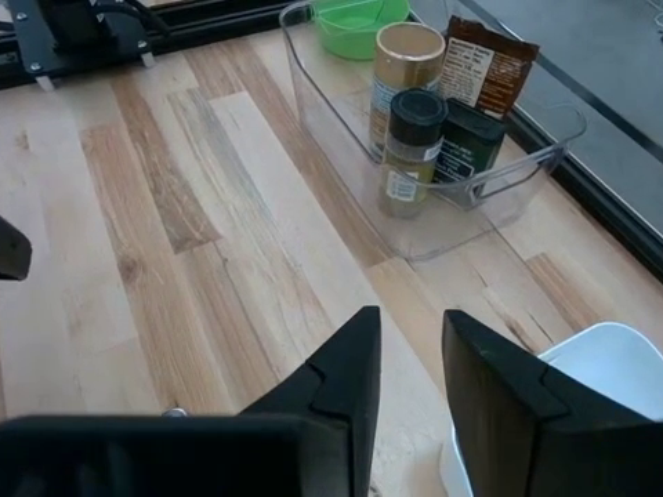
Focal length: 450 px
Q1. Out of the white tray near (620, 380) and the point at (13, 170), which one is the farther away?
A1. point at (13, 170)

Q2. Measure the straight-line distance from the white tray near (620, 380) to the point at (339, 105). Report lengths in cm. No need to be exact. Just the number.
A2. 38

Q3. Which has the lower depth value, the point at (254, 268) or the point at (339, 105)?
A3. point at (254, 268)

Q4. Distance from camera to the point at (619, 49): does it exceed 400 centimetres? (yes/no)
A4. No.

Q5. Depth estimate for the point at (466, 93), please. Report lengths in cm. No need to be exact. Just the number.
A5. 40

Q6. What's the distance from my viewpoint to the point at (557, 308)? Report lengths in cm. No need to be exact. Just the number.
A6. 36

